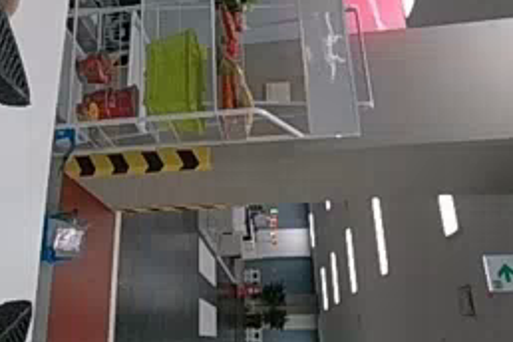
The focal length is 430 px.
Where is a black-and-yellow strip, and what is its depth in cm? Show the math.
Pixel: (166, 160)
Edges: (66, 167), (209, 158)
Span in pixels = sqrt((209 - 66)^2 + (167 - 158)^2) = 143 px
Real span: about 80.3 cm
Depth = focal length * real span / span in pixels = 430 * 80.3 / 143 = 241.5 cm
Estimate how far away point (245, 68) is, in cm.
236.6
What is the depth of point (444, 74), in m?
2.128
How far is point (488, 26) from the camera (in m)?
2.171
